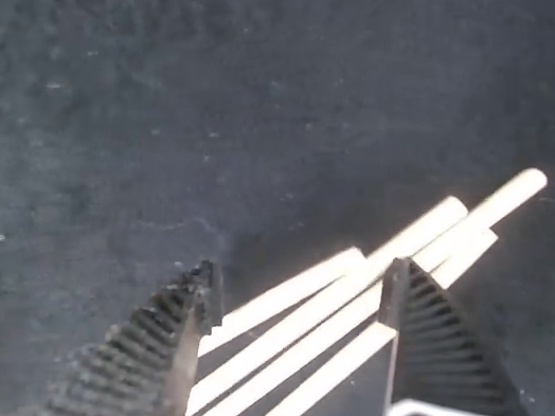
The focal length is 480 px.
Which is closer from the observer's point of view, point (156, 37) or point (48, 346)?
point (156, 37)

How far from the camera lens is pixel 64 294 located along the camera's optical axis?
12.6cm

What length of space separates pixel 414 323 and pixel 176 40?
0.266 feet

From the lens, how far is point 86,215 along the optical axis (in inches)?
4.72

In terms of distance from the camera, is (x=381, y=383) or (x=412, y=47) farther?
(x=381, y=383)

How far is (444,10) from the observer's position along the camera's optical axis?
0.11 meters

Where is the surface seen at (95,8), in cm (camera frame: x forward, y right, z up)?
(10.7, -4.0, 4.4)

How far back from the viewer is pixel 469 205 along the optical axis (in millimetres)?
118

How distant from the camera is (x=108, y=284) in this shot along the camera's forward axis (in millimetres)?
125

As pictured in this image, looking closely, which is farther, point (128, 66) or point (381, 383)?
point (381, 383)

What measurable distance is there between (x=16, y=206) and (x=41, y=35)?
0.04m

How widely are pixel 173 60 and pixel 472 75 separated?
0.225 ft

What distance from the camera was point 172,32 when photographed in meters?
0.11

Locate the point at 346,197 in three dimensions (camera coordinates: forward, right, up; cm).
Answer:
(11.8, 1.7, 0.3)

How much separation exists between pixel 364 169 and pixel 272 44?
36mm

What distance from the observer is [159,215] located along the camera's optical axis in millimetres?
120

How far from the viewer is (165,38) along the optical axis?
0.11 m

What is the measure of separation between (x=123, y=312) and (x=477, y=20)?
0.11m

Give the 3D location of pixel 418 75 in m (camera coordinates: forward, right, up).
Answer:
(0.111, 0.032, 0.030)

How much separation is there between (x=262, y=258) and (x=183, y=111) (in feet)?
0.14

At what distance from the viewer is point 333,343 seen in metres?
0.13
